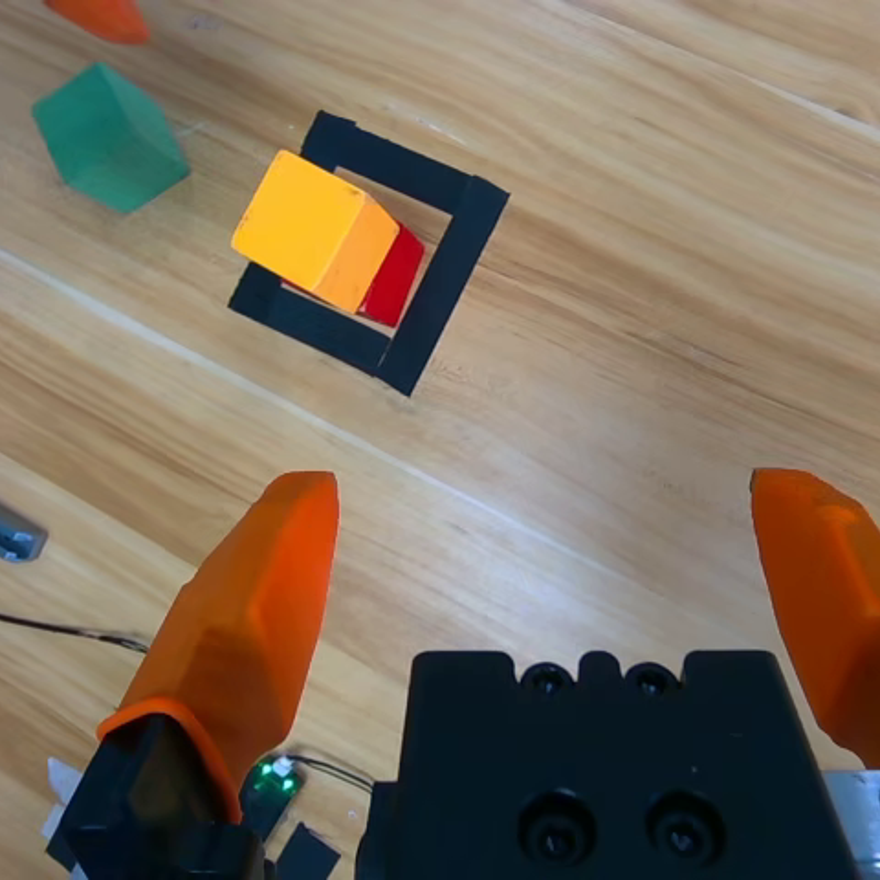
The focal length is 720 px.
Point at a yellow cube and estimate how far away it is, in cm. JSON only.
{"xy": [318, 228], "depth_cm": 25.2}
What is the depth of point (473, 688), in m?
0.080
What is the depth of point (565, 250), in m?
0.319
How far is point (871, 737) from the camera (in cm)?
10.4
